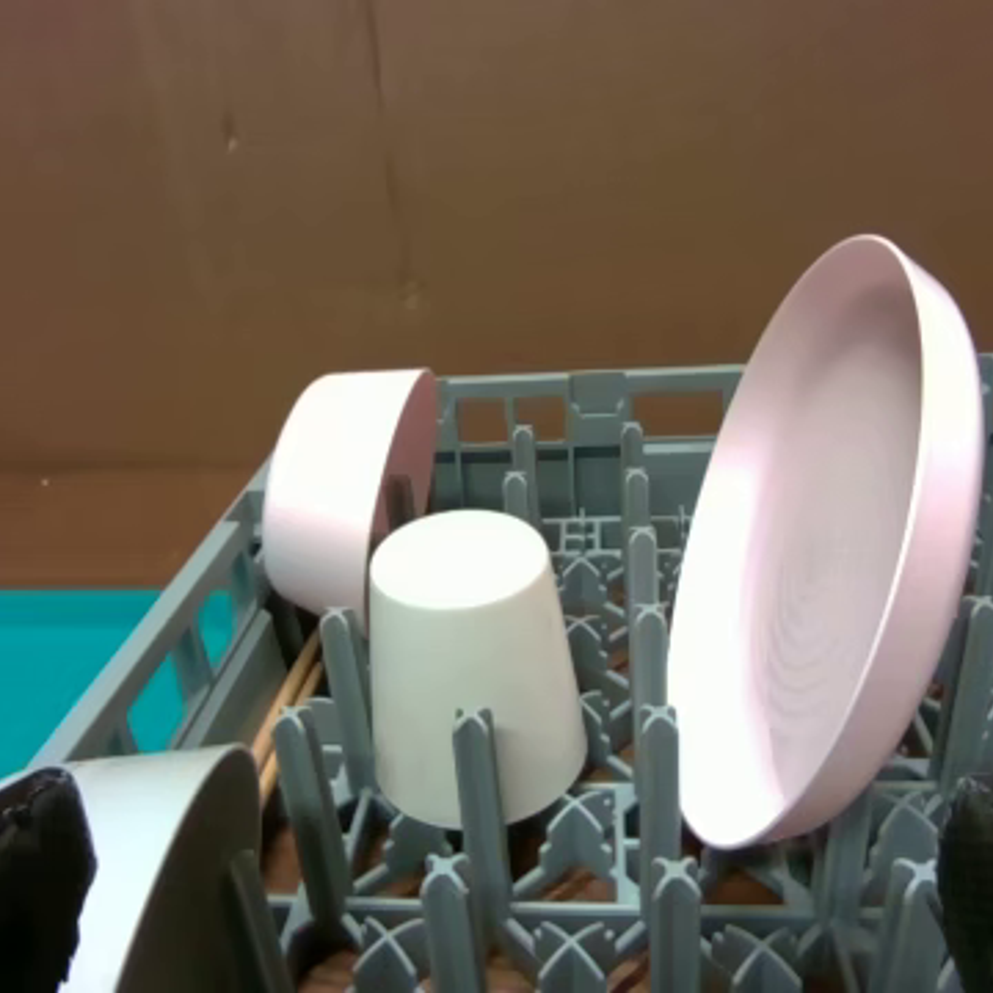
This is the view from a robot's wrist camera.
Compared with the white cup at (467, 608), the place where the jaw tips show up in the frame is lower.
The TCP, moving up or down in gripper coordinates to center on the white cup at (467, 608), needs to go 6.8 cm down.
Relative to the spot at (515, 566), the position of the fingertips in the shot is lower.
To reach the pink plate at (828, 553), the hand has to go right.
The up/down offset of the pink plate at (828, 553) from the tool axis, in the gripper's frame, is 6.7 cm down.
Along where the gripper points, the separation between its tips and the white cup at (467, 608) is 15.2 cm.
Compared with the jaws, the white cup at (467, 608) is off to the left.
